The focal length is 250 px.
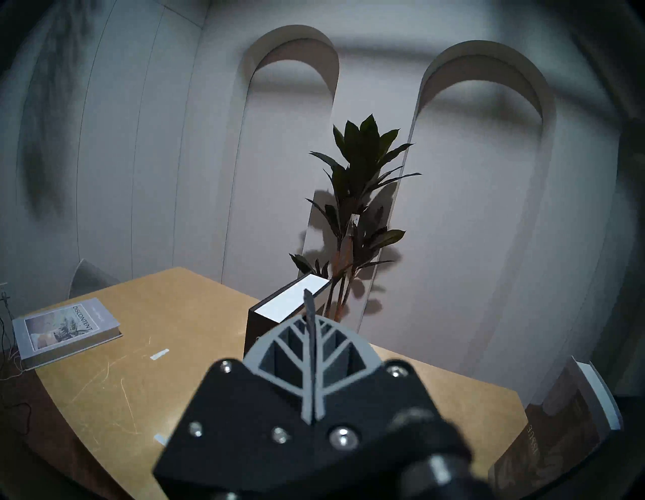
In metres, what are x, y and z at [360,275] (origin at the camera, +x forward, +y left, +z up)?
(1.574, -0.287, -0.171)

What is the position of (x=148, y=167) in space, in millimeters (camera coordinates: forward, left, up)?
(1677, 1239, 597)

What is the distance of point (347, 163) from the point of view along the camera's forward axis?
149.6 cm

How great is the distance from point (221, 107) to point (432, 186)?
5.237 feet

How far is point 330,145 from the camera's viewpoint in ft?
5.192

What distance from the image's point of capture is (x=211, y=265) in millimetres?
2042

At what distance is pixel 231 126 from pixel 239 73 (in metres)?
0.394

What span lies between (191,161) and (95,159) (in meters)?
0.710

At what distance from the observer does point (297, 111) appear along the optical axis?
171.6cm

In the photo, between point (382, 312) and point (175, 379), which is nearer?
point (175, 379)

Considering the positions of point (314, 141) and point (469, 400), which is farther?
point (314, 141)

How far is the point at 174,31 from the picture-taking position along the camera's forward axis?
4.645 ft

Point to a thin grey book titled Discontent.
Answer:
(66, 328)

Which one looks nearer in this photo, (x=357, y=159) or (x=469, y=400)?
(x=469, y=400)

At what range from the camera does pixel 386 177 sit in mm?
1411

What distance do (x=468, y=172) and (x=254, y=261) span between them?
66.99 inches

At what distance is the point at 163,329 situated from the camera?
0.568 metres

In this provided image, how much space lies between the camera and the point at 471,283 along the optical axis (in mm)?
1505
